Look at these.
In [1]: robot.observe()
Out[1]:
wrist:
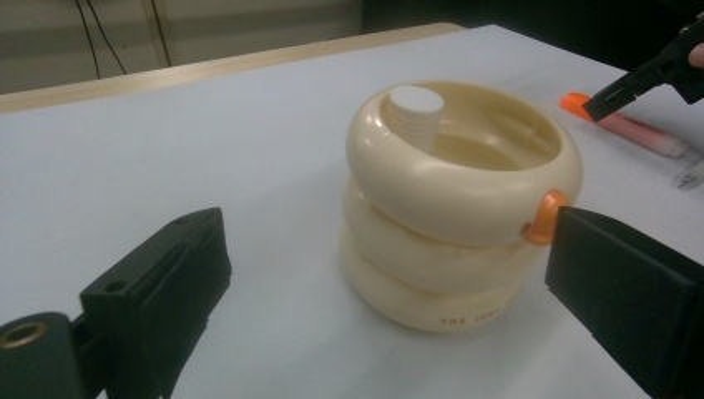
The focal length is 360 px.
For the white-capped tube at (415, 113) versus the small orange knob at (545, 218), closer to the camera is the small orange knob.
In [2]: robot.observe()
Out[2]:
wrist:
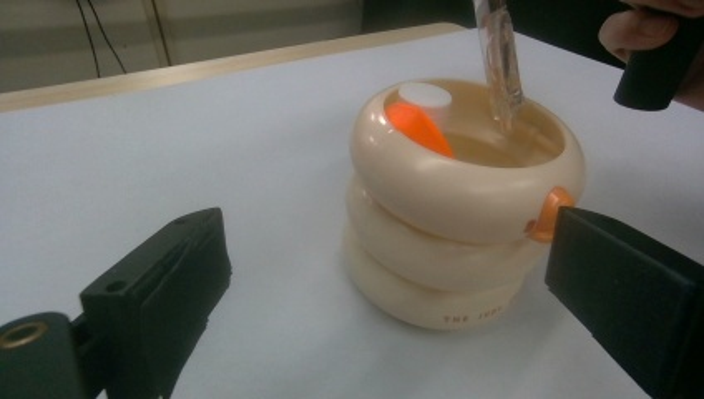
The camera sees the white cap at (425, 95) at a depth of 17.0 cm.
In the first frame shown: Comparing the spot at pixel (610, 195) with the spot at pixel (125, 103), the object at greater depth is the spot at pixel (125, 103).
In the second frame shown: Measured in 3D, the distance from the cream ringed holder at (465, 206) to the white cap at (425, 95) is 6.7 cm.
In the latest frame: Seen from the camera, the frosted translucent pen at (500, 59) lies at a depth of 15.4 cm.
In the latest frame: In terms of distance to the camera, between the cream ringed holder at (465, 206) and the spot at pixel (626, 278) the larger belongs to the cream ringed holder at (465, 206).
